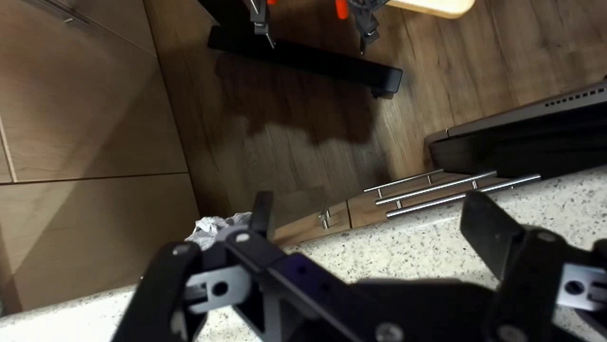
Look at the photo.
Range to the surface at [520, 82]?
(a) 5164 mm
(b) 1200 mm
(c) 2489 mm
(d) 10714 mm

(b) 1200 mm

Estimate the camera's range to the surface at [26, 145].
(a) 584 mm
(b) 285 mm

(a) 584 mm

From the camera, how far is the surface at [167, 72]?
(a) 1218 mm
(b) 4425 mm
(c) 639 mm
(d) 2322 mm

(a) 1218 mm

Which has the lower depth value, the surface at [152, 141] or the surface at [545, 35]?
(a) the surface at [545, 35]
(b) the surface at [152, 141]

(b) the surface at [152, 141]

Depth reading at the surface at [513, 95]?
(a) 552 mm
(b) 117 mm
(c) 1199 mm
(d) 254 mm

(c) 1199 mm

